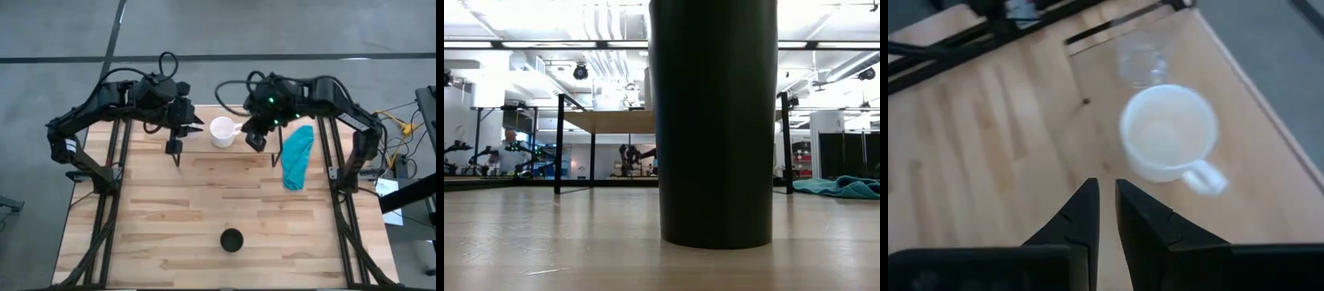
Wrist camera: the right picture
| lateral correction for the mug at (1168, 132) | Right: 7.6 cm |
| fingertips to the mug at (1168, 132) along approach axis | 17.6 cm |
